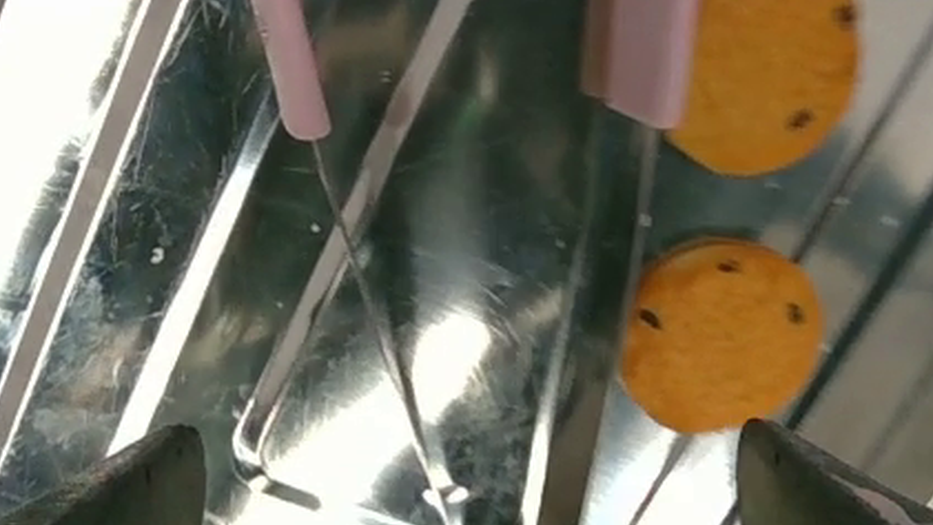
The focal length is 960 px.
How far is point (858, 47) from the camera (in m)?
0.176
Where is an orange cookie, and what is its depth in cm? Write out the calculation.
Location: (721, 346)
Opposite edges: (698, 429), (749, 241)
Size in pixels = sqrt((749 - 698)**2 + (429 - 241)**2) = 195 px
Physical size ~ 4.0 cm
Distance from the camera = focal length * physical size / size in pixels = 960 * 4.0 / 195 = 19.7 cm
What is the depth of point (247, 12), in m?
0.164
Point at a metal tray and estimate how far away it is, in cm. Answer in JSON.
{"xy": [54, 271], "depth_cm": 17.5}
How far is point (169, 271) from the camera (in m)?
0.178
